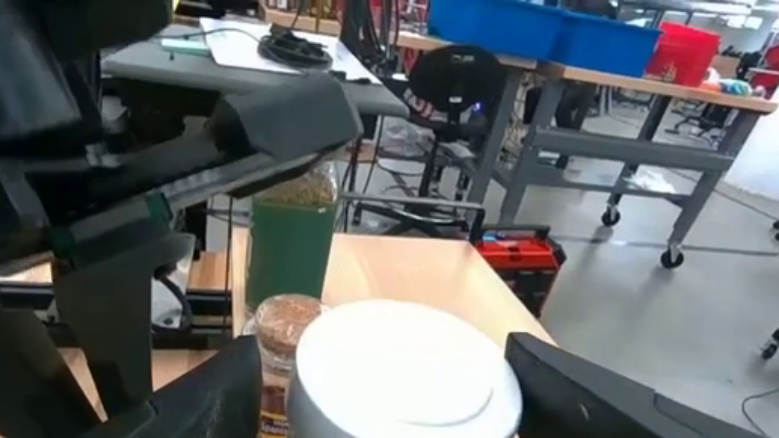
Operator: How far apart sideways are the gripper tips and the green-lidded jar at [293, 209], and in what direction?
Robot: 0.035 m left
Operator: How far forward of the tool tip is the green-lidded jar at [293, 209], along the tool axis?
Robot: 0.139 m
